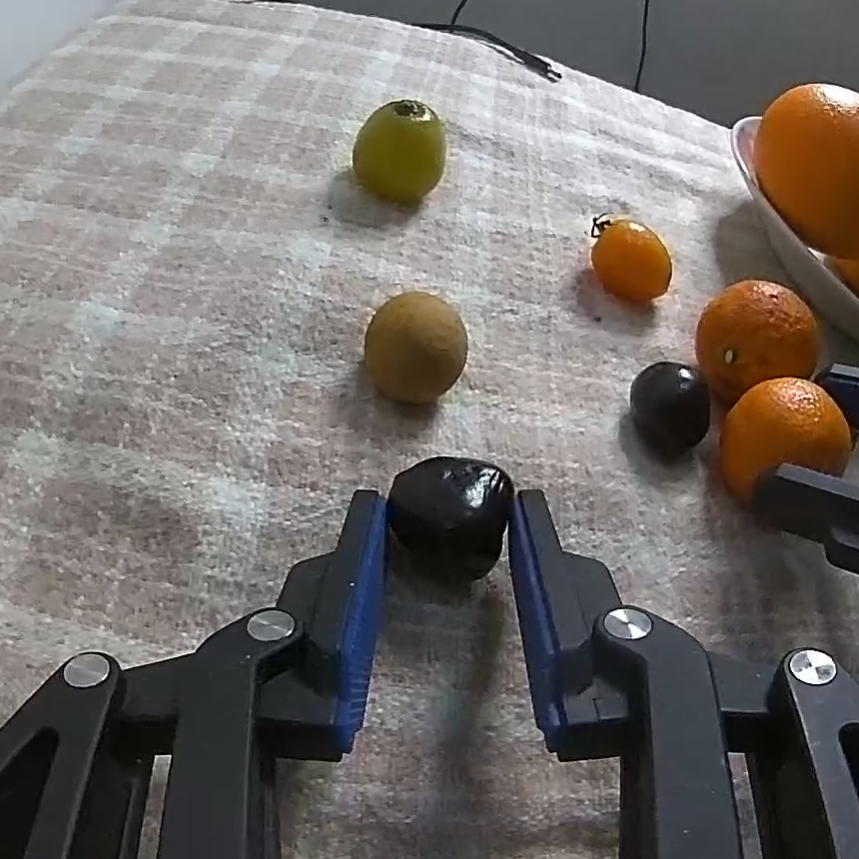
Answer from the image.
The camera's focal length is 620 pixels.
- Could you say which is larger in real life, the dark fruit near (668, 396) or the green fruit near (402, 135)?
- The green fruit.
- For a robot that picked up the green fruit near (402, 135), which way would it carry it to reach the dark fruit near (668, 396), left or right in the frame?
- Right.
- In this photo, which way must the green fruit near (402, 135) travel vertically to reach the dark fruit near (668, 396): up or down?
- Down.
